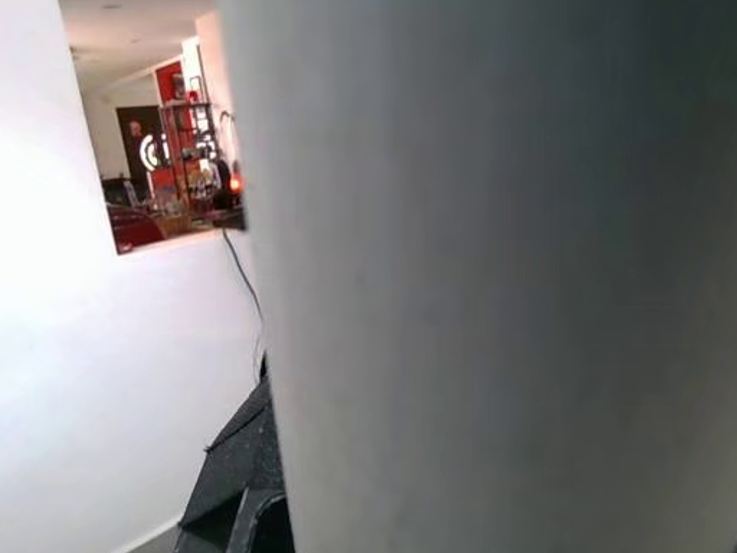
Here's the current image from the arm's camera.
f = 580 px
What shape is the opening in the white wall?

Roughly rectangular

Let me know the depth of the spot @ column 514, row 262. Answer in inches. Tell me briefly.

Depth: 1.8 in.

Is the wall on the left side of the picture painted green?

No, the wall on the left is white.

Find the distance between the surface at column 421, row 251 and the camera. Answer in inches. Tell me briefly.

1.8 in, roughly.

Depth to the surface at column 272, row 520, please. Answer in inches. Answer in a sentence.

I'd estimate 2.7 in.

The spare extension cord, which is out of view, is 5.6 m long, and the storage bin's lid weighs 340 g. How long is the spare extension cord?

The spare extension cord is 5.6 m long.

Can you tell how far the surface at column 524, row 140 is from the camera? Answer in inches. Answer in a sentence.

The surface at column 524, row 140 sits about 1.7 in away.

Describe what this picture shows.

A large blurry grey surface fills most of the view, with a white wall on the left that has an opening onto a room with red items and shelves, and a black object below.

